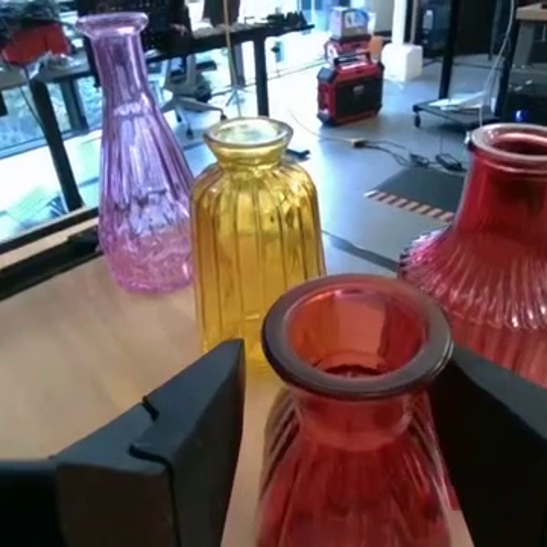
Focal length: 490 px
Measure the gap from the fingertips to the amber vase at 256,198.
~10.1 cm
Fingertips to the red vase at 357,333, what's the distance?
~0.8 cm
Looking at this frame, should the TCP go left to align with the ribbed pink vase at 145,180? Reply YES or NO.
YES
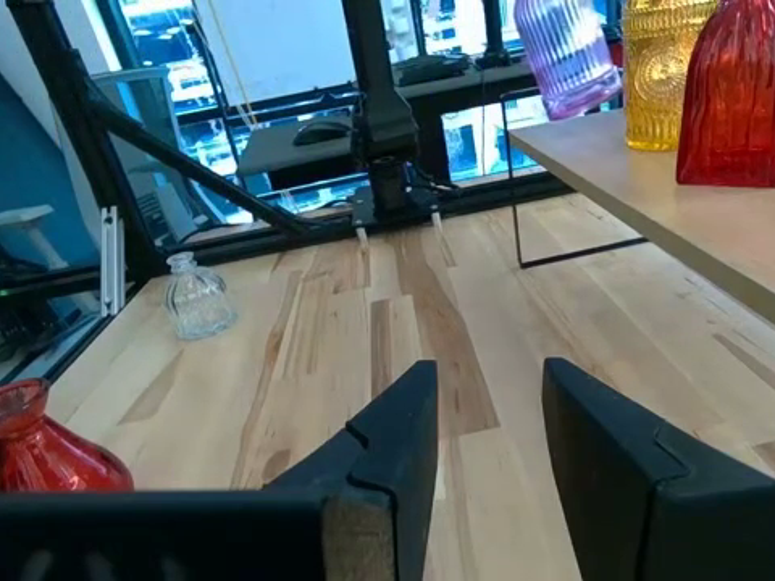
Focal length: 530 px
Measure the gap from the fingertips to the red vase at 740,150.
~22.2 cm
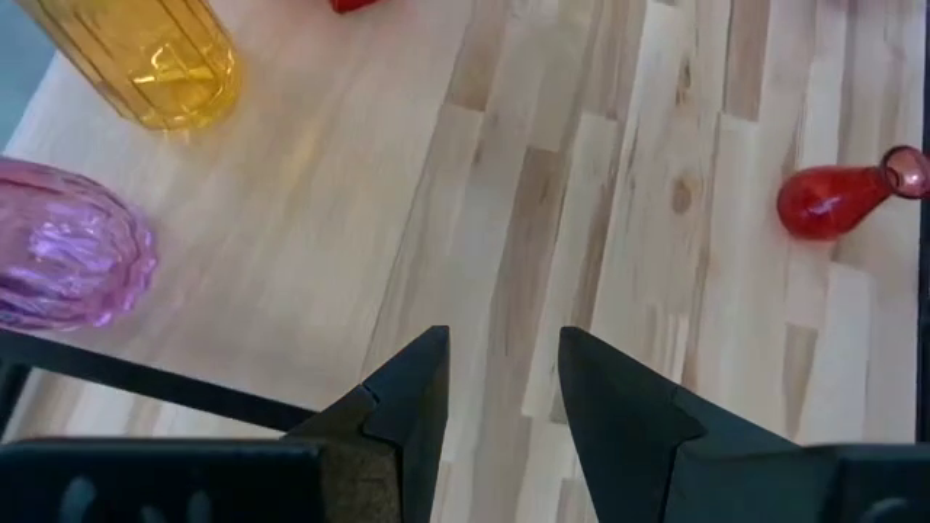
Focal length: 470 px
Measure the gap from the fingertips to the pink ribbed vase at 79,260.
~17.9 cm
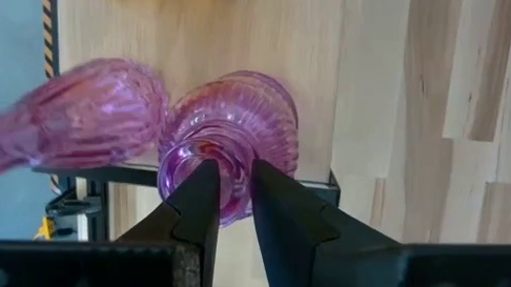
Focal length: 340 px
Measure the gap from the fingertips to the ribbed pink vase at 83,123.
~10.1 cm
